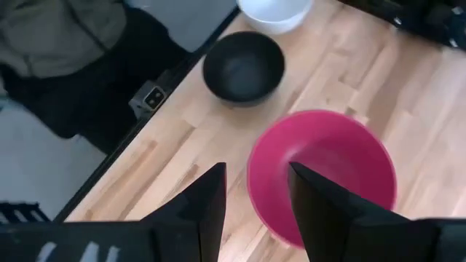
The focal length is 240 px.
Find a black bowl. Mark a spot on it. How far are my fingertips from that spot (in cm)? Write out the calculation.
Where the fingertips would meet: at (260, 171), depth ≈ 10.9 cm
Black bowl: at (245, 59), depth ≈ 47.2 cm
Ahead = object depth - fingertip depth = 47.2 - 10.9 = 36.3 cm
Right of the fingertips ≈ 0.4 cm
Down from the fingertips ≈ -16.2 cm
Distance = √(ahead² + right² + down²) = √(36.3² + 0.4² + (-16.2)²) = 39.8 cm
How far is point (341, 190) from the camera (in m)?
0.075
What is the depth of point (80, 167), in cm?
142.1
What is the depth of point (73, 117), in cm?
74.9
